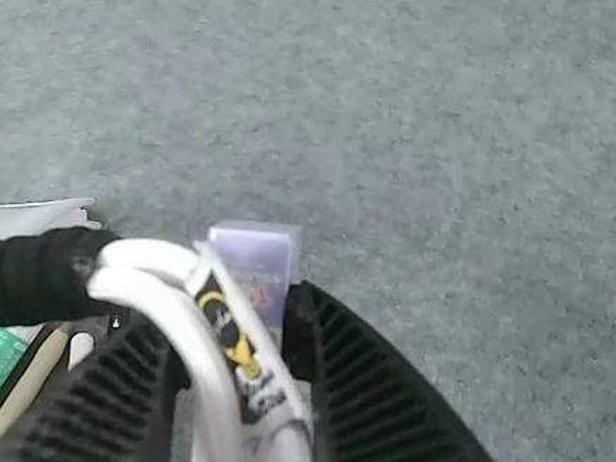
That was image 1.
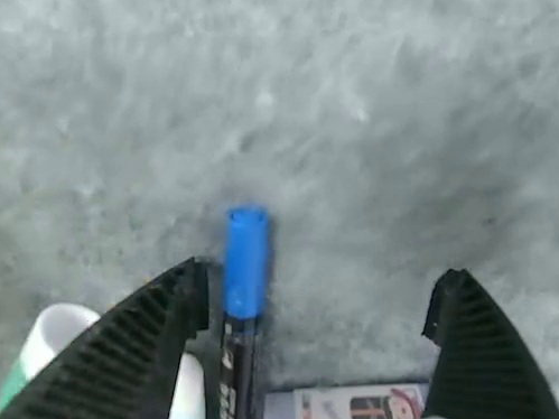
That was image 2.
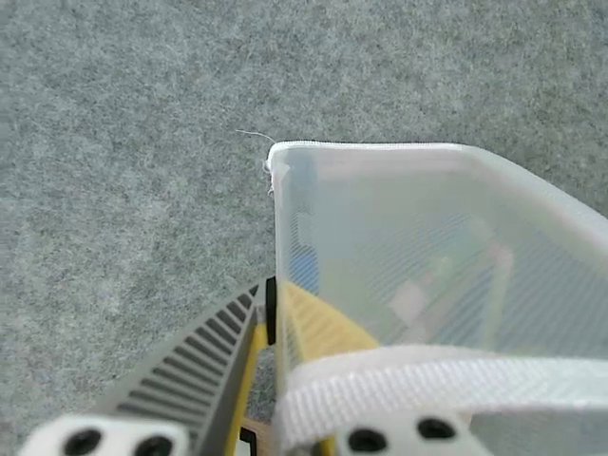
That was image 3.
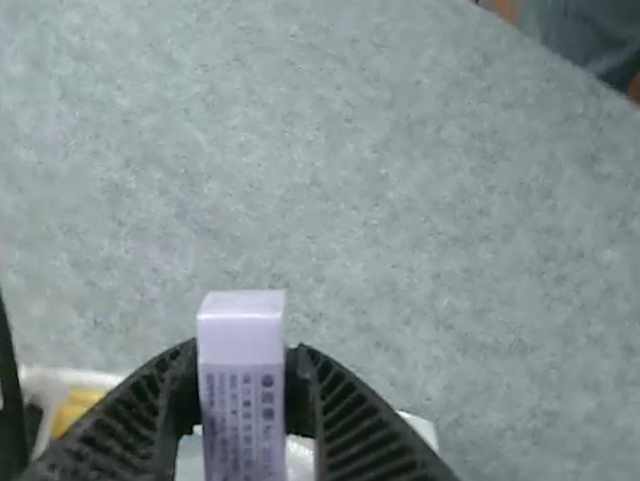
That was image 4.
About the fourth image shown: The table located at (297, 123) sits four hundred thirty-six millimetres from the camera.
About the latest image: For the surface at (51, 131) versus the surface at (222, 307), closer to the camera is the surface at (222, 307).
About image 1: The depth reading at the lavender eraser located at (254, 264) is one hundred thirty-five millimetres.
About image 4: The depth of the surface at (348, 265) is three hundred eighty-six millimetres.
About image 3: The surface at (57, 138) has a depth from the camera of two hundred forty-one millimetres.
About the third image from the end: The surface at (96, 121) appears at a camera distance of one hundred three millimetres.
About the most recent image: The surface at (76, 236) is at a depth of three hundred ninety-four millimetres.
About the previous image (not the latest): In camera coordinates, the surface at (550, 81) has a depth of two hundred seventy-nine millimetres.
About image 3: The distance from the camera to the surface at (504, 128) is two hundred seventy-seven millimetres.
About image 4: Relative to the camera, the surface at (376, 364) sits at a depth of three hundred fifty-nine millimetres.
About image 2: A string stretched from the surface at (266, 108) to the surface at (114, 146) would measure thirty-three millimetres.
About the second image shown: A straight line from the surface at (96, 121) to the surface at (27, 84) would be fifteen millimetres long.
